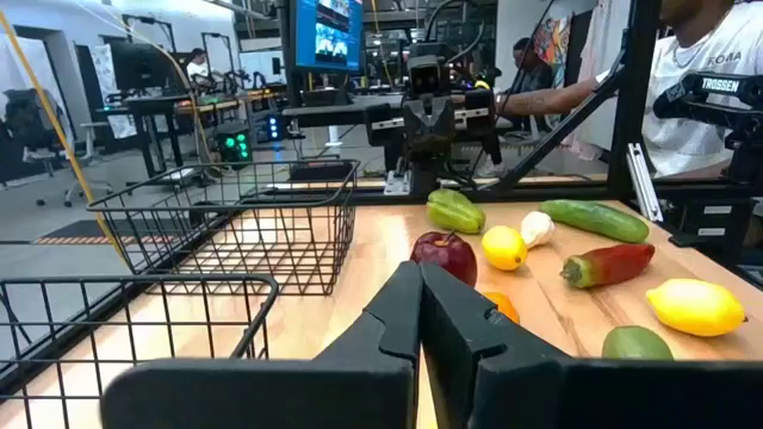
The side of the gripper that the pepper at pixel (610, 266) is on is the right.
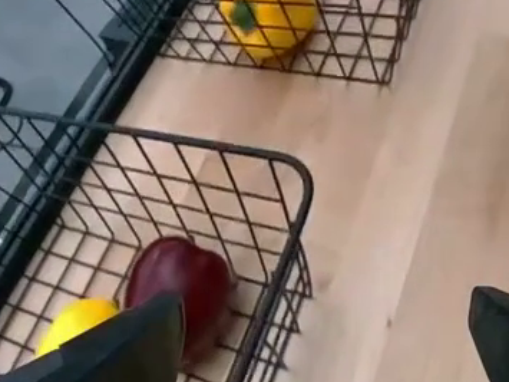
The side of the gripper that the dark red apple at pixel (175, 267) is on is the left.
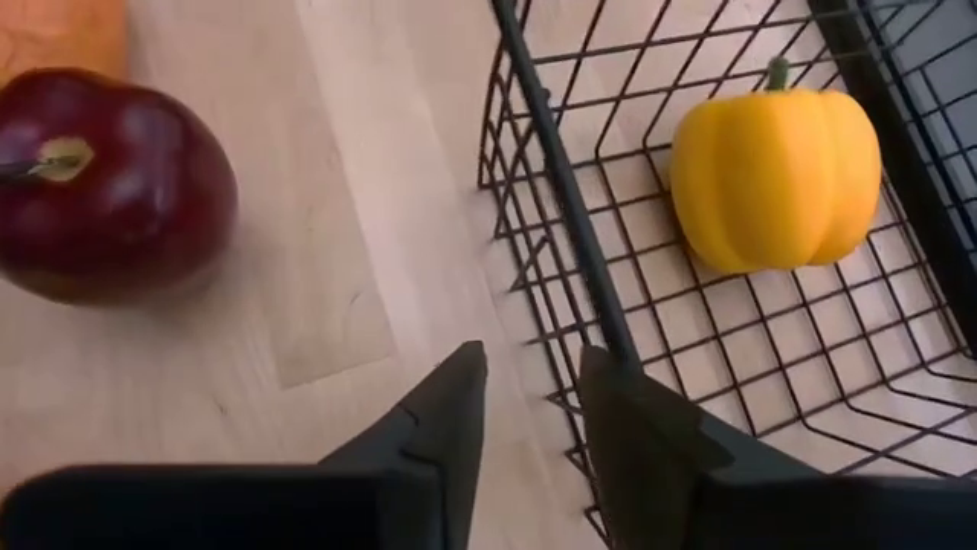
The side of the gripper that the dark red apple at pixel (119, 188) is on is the left.
